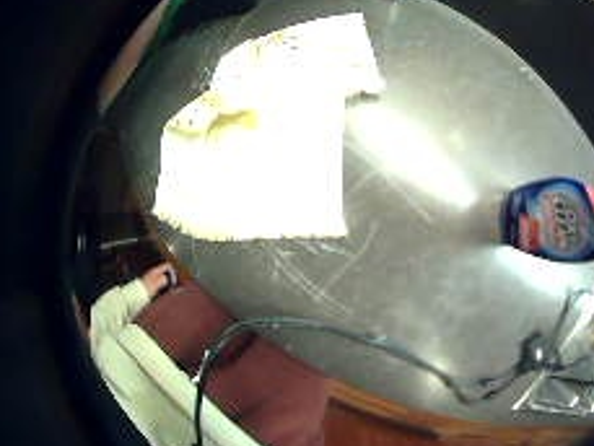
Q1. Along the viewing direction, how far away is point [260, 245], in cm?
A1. 27.4

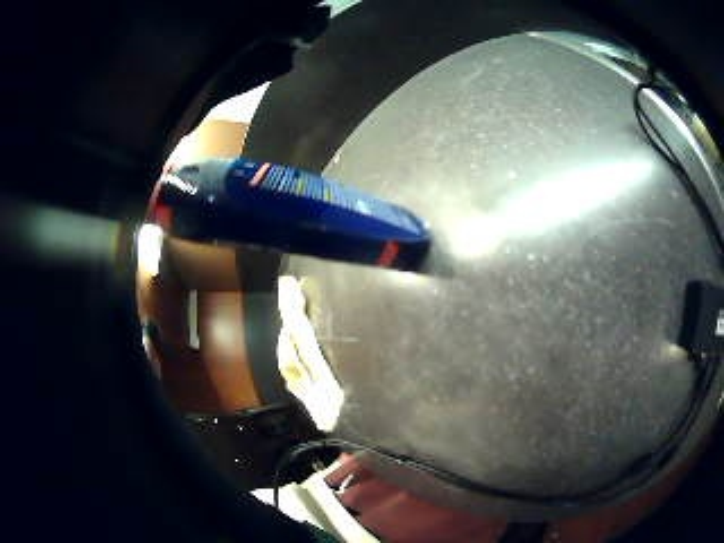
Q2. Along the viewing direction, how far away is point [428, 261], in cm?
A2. 13.2

